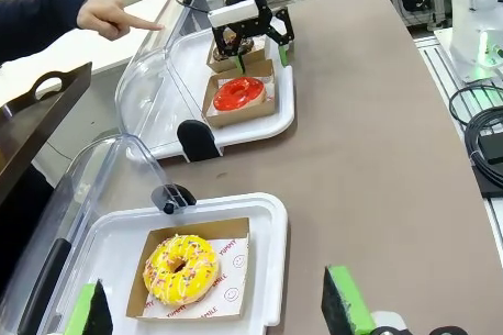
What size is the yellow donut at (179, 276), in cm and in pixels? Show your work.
Actual size ≈ 9.0 cm
Edges: (161, 300), (202, 238)
Size in the image = √((202 - 161)² + (300 - 238)²) = 74 px
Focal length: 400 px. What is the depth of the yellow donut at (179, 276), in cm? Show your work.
Depth = focal length × actual size / size in the image = 400 × 9.0 / 74 = 48.6 cm
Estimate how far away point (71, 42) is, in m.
1.566
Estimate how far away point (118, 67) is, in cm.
127.0
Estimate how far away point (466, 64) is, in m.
0.740
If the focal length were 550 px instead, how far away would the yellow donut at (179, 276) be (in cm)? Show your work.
Depth = focal length × actual size / size in the image = 550 × 9.0 / 74 = 66.9 cm
